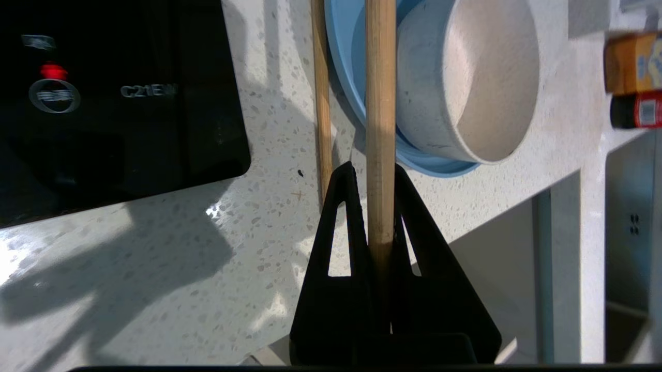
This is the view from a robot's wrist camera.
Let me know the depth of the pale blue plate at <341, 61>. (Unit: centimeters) 16.6 centimeters
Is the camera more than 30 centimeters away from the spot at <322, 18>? no
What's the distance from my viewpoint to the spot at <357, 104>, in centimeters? 17.6 centimeters
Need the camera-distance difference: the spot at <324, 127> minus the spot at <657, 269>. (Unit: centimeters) -59.8 centimeters
